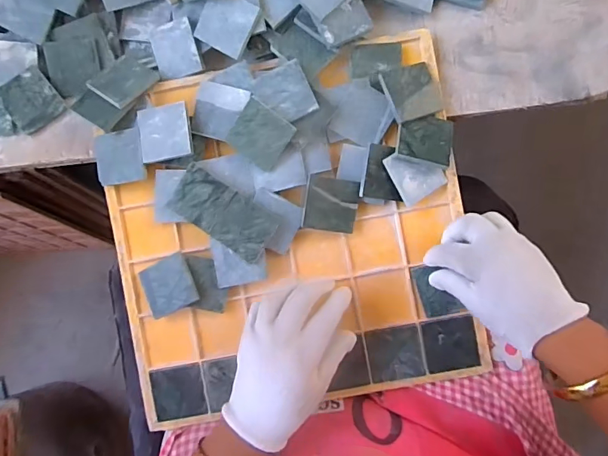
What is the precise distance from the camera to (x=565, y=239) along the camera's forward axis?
90.0 centimetres

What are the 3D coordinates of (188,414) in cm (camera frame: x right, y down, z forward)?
(-11.0, 17.8, 43.1)

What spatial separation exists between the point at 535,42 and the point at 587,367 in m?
0.298

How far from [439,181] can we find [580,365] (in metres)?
0.183

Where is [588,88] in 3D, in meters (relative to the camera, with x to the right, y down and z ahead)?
(0.262, -0.128, 0.416)

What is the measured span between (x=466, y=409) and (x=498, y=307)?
12.4 centimetres

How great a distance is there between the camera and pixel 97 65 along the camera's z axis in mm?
452

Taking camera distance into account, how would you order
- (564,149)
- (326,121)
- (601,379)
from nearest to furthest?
1. (601,379)
2. (326,121)
3. (564,149)

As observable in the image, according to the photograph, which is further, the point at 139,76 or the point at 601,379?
the point at 139,76

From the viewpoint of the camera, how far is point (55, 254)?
0.918 metres

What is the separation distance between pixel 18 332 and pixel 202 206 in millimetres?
742

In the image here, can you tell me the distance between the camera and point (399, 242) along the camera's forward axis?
1.408ft

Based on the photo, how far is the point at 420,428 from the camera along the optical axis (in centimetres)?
40.2

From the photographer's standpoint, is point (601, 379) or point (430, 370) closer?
point (601, 379)

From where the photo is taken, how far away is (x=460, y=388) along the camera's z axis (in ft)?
1.379

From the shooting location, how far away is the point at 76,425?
740 mm

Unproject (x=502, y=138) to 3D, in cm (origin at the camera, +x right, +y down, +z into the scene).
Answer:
(38.3, -17.3, 87.3)

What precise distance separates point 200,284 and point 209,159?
120 millimetres

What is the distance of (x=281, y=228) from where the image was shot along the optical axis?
424 mm

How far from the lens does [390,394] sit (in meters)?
0.433

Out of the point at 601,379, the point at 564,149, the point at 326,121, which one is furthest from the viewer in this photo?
the point at 564,149

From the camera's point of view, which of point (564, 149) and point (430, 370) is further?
point (564, 149)

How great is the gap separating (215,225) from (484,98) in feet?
0.912
